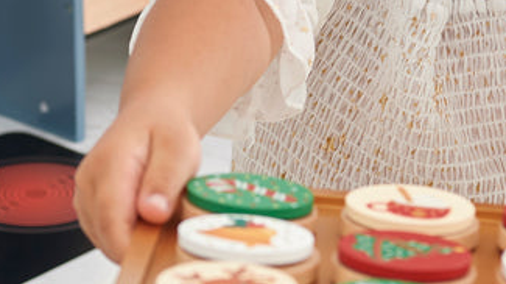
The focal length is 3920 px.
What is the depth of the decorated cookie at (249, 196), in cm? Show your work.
Edge pixels: (185, 189), (313, 200)
Actual size: about 6.9 cm
Size in the image = sqrt((313 - 185)^2 + (200 - 189)^2) = 128 px
Depth = focal length * actual size / size in the image = 3920 * 6.9 / 128 = 211.3 cm
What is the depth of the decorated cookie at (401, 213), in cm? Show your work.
Edge pixels: (344, 203), (478, 221)
Actual size: about 7.2 cm
Size in the image = sqrt((478 - 344)^2 + (221 - 203)^2) = 135 px
Depth = focal length * actual size / size in the image = 3920 * 7.2 / 135 = 209.1 cm
